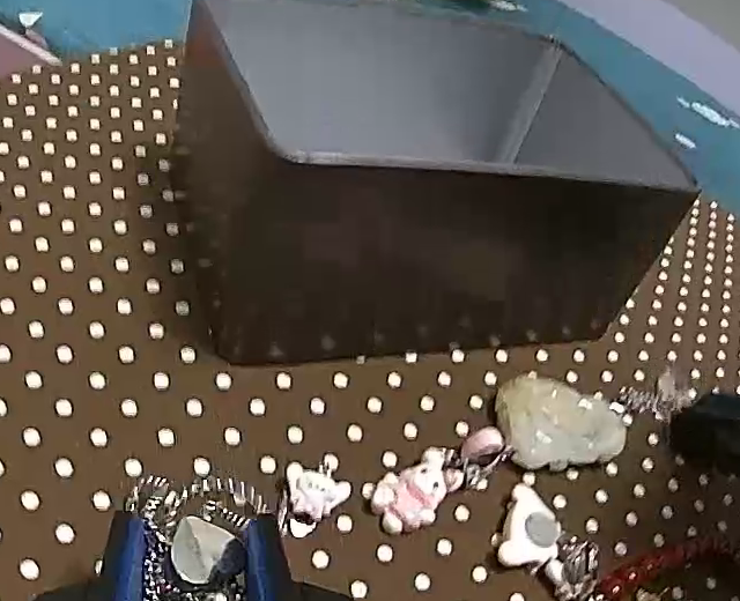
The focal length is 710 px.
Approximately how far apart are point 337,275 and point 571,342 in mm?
107

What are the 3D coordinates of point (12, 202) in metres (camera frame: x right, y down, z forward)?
(-0.112, -0.033, 0.204)

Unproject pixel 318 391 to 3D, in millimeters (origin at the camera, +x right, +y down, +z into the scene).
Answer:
(-14, 24, 191)

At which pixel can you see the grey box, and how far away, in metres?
[407,180], 0.159 metres

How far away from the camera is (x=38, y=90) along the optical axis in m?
0.254

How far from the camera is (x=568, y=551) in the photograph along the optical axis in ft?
0.575

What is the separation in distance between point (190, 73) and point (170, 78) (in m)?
0.085

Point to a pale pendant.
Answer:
(199, 547)

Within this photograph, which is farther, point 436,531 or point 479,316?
point 479,316

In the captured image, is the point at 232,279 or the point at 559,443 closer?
the point at 232,279

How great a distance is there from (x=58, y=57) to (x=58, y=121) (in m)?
0.721

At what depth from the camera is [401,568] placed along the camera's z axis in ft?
0.530

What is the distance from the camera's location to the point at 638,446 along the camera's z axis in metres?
0.218

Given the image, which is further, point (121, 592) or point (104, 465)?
point (104, 465)

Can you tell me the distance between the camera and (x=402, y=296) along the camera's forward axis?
0.190 m

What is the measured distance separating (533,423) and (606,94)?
12.3 cm

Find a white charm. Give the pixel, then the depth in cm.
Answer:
(525, 527), 17.5 cm

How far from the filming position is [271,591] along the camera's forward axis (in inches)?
3.49

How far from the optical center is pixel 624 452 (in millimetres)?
214

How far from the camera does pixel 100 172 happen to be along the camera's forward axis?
227 millimetres
